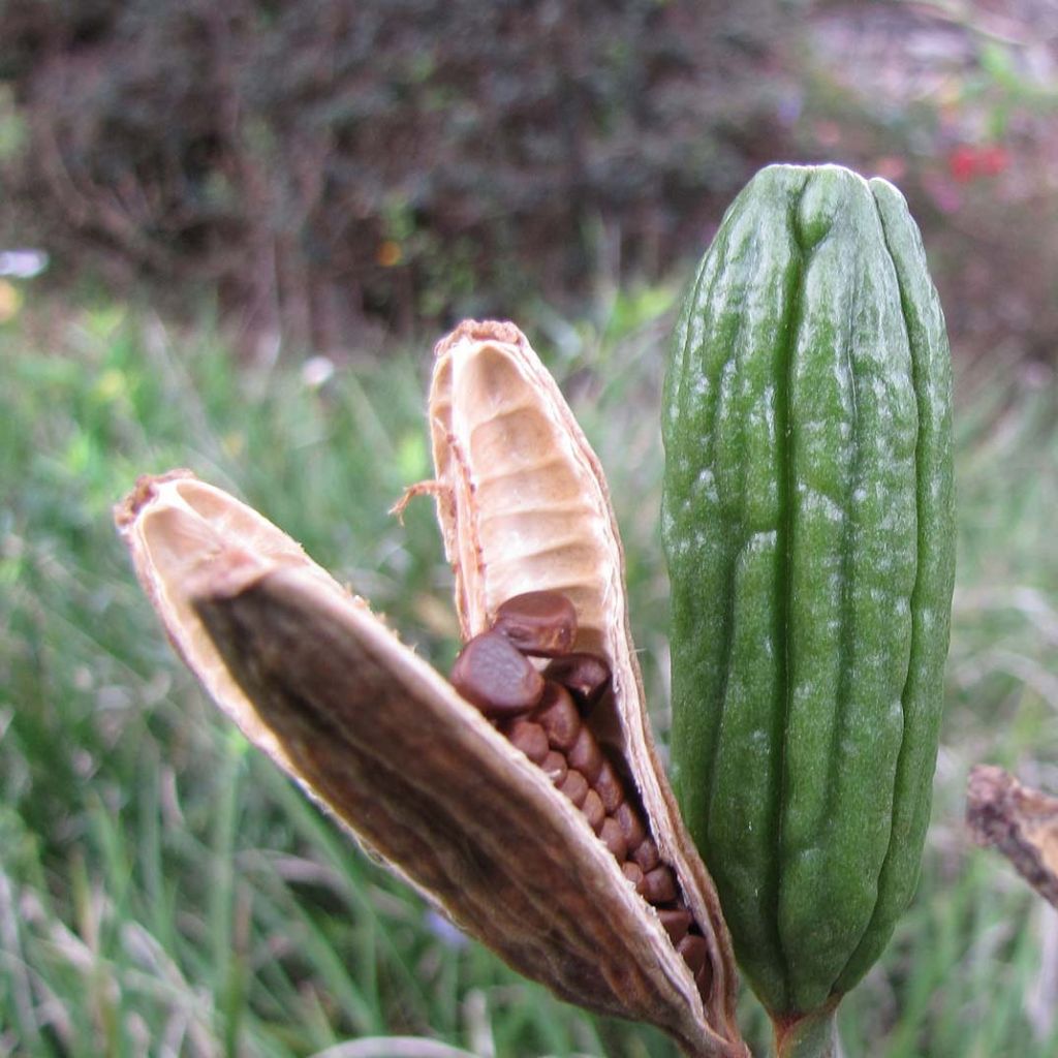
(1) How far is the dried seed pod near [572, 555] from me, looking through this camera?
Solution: 4.5 inches
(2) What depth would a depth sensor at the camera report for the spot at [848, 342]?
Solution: 4.1 inches
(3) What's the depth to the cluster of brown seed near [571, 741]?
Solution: 4.1 inches
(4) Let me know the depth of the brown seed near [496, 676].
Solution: 4.0 inches
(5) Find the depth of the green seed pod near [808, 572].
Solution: 4.1 inches
